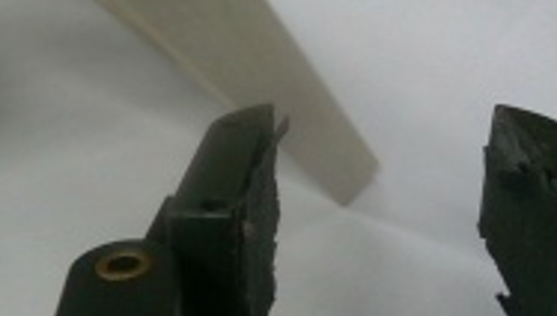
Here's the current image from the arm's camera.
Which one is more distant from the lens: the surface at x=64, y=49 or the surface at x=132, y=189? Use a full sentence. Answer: Comparing how far the surface at x=64, y=49 and the surface at x=132, y=189 are from the camera, the farther is the surface at x=64, y=49.
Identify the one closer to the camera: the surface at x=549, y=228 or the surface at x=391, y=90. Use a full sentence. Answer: Comparing the surface at x=549, y=228 with the surface at x=391, y=90, the nearer to the camera is the surface at x=549, y=228.
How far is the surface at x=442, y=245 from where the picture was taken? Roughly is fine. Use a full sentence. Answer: The surface at x=442, y=245 lies at roughly 19 cm from the camera.
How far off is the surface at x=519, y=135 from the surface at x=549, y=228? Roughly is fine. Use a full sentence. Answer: The Euclidean distance from the surface at x=549, y=228 to the surface at x=519, y=135 measures 2 cm.
